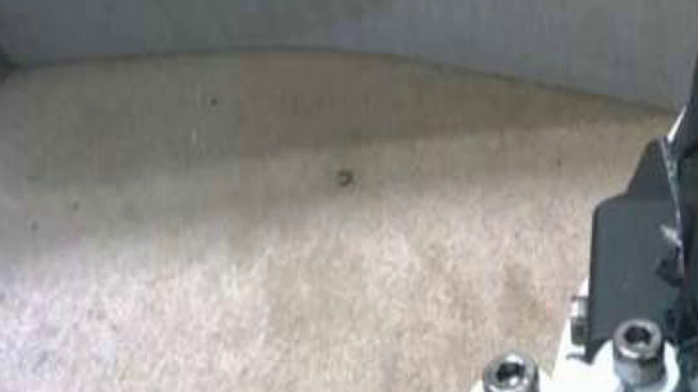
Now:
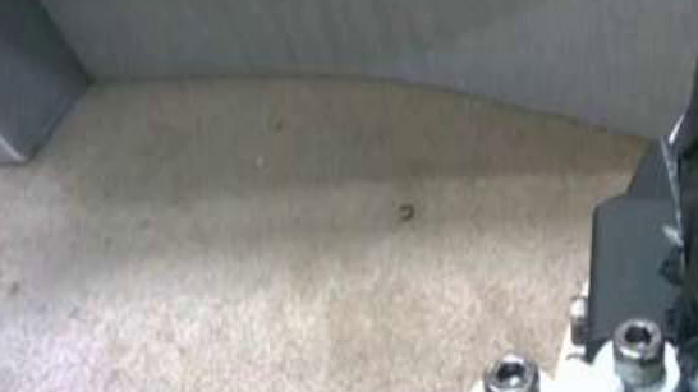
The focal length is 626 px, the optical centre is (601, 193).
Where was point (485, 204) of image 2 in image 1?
[423, 166]
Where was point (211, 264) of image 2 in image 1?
[144, 241]
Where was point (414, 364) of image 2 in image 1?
[353, 324]
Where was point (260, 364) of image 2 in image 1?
[195, 335]
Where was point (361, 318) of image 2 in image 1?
[299, 283]
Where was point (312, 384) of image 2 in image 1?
[249, 351]
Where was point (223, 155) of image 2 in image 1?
[155, 132]
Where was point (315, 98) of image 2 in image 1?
[250, 72]
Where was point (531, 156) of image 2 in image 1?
[470, 116]
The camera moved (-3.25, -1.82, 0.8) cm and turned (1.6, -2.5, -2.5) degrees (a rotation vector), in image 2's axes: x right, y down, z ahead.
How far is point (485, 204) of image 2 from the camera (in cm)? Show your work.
In image 1: (423, 166)
Lens distortion: small
Corrected for the turn = (423, 166) rotated by (-1.6, 2.5, 2.5) degrees = (453, 177)
Parallax in x = 453 − 485 = -32 px
Pixels from centre = 453 − 601 = -148 px
Depth = (focal length × move right − pixels from centre × move ahead) ÷ parallax = (626 × (-3.25) − (-148) × 0.8) ÷ (-32) = (-2034.5 − (-118.4)) ÷ (-32) = -1916.1 ÷ (-32) = 59.9 cm
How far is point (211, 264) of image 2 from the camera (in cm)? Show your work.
In image 1: (144, 241)
Lens distortion: small, but non-square pixels can throw off triangulation
Depth by eye ≈ 57.8 cm
